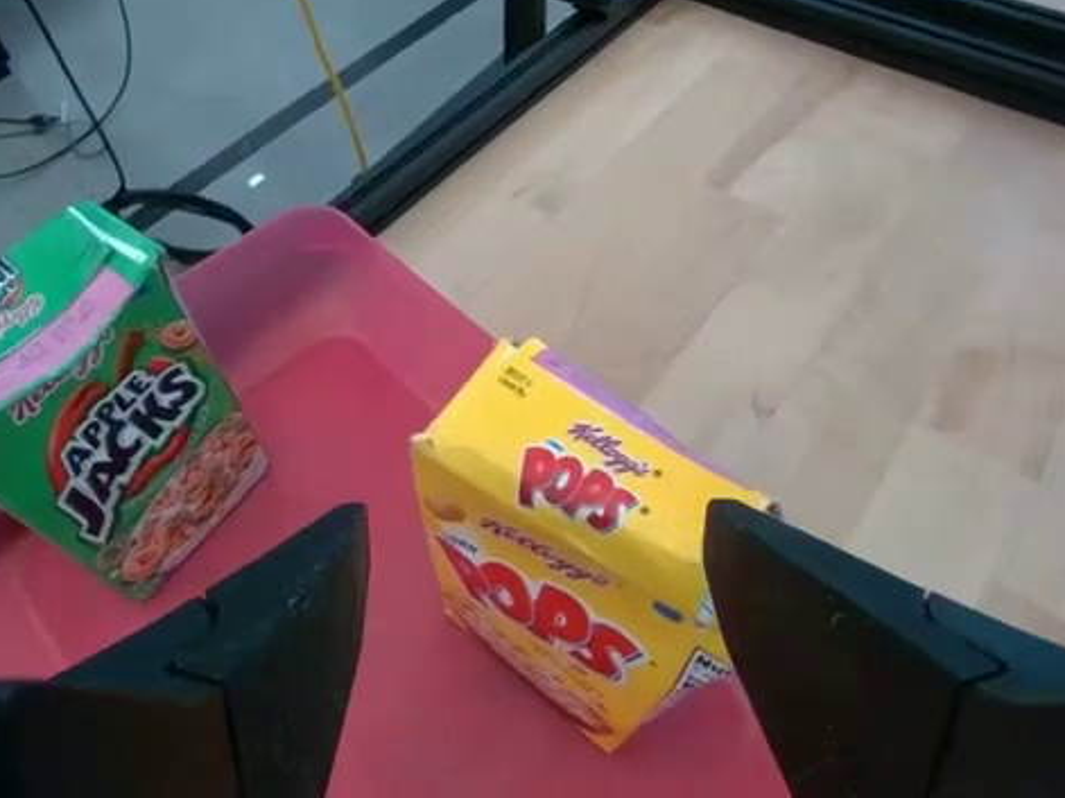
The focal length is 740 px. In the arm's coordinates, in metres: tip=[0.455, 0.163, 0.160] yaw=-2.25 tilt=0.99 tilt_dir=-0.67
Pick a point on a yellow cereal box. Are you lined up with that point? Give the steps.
Yellow cereal box: at (566, 493)
Going straight down, the gripper lands at: (505, 752)
Gap right in the image ≈ 0.010 m
Gap up in the image ≈ 0.023 m
Image right, in the arm's axes = (cos(yaw), sin(yaw)) = (cos(-2.25), sin(-2.25)) = (-0.628, -0.778)
Image up, in the arm's axes = (-sin(yaw), cos(yaw)) = (0.778, -0.628)
Move = gap right × image right + gap up × image up = 0.010 × (-0.628, -0.778) + 0.023 × (0.778, -0.628) = (0.012, -0.022) m
Target = tip + move = (0.455, 0.163) + (0.012, -0.022) = (0.467, 0.141) m
Distance to move = √(0.012² + (-0.022)²) = 0.025 m
Lined up (within 0.02 m)? 0.025 ≥ 0.02, so no
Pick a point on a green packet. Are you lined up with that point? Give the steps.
Green packet: at (48, 387)
Going straight down, the gripper lands at: (505, 752)
Gap right in the image ≈ -0.120 m
Gap up in the image ≈ 0.066 m
Image right, in the arm's axes = (cos(yaw), sin(yaw)) = (cos(-2.25), sin(-2.25)) = (-0.628, -0.778)
Image up, in the arm's axes = (-sin(yaw), cos(yaw)) = (0.778, -0.628)
Move = gap right × image right + gap up × image up = -0.120 × (-0.628, -0.778) + 0.066 × (0.778, -0.628) = (0.127, 0.052) m
Target = tip + move = (0.455, 0.163) + (0.127, 0.052) = (0.582, 0.215) m
Distance to move = √(0.127² + 0.052²) = 0.137 m
Lined up (within 0.02 m)? 0.137 ≥ 0.02, so no
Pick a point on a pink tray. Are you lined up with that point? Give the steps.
Pink tray: at (347, 349)
Going straight down, the gripper lands at: (505, 752)
Gap right in the image ≈ -0.066 m
Gap up in the image ≈ 0.163 m
Image right, in the arm's axes = (cos(yaw), sin(yaw)) = (cos(-2.25), sin(-2.25)) = (-0.628, -0.778)
Image up, in the arm's axes = (-sin(yaw), cos(yaw)) = (0.778, -0.628)
Move = gap right × image right + gap up × image up = -0.066 × (-0.628, -0.778) + 0.163 × (0.778, -0.628) = (0.168, -0.051) m
Target = tip + move = (0.455, 0.163) + (0.168, -0.051) = (0.623, 0.112) m
Distance to move = √(0.168² + (-0.051)²) = 0.176 m
Lined up (within 0.02 m)? 0.176 ≥ 0.02, so no
